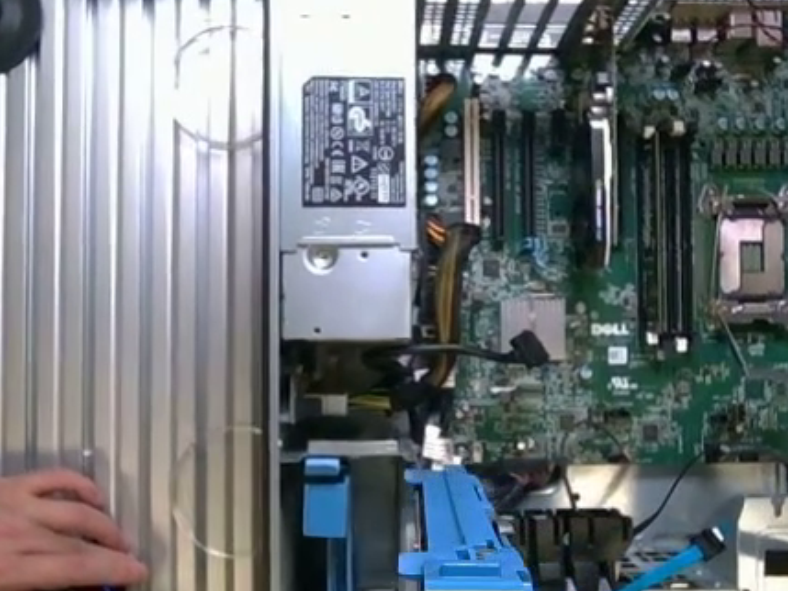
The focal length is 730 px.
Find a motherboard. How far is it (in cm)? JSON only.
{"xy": [682, 239], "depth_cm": 49.8}
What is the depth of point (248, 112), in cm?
52.5
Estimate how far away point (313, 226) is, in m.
0.35
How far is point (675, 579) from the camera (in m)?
0.44
